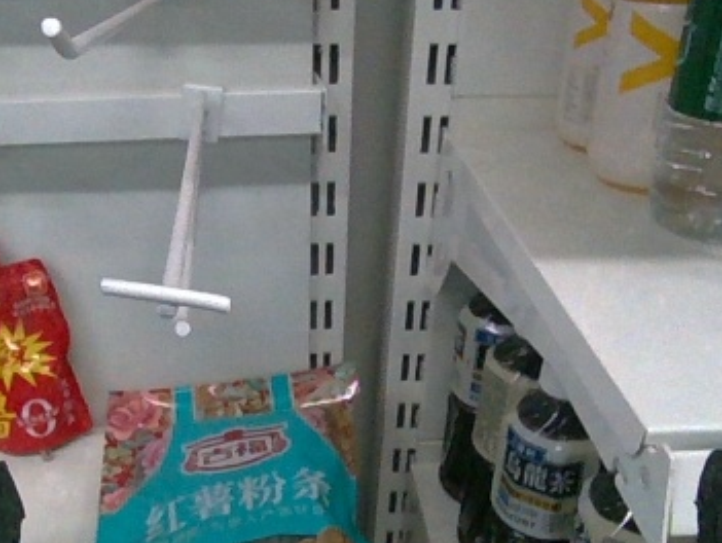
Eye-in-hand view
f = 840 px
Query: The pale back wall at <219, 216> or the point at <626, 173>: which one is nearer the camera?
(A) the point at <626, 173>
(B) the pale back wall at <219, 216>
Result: A
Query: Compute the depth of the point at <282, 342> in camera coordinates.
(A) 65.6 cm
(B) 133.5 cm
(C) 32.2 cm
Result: A
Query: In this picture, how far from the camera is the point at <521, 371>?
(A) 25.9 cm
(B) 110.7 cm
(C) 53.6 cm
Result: C
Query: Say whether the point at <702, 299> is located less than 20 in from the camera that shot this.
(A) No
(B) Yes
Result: B
